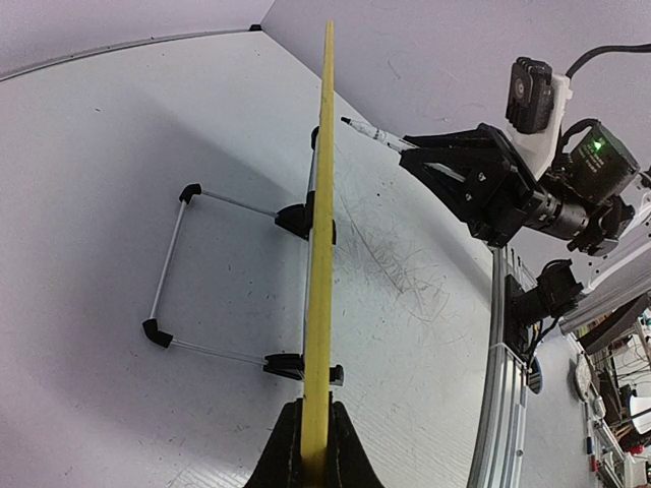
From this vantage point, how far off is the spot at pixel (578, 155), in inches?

~9.3 inches

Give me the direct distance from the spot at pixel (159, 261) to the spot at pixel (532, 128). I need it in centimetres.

~31.3 centimetres

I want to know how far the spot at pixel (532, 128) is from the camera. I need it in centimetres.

~21.2 centimetres

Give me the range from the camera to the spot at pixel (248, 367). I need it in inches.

~10.5 inches

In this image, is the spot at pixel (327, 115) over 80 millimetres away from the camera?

Yes

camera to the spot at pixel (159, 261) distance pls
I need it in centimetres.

~27.0 centimetres

